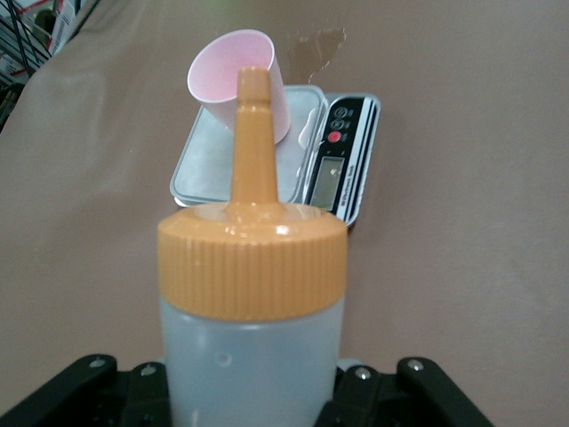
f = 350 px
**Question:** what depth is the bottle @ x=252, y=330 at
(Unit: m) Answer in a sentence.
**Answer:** The distance from the camera to the bottle @ x=252, y=330 is 0.07 m.

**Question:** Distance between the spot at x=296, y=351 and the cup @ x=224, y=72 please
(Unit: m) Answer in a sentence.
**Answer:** The straight-line distance between the spot at x=296, y=351 and the cup @ x=224, y=72 is 0.28 m.

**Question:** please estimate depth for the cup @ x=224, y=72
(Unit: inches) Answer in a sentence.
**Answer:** In this image, the depth of the cup @ x=224, y=72 is roughly 12 in.

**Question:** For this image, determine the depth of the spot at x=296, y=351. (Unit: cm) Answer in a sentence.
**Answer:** The spot at x=296, y=351 is at a depth of 8 cm.

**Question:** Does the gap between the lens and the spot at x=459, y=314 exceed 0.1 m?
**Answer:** Yes

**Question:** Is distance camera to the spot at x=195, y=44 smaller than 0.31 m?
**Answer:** No

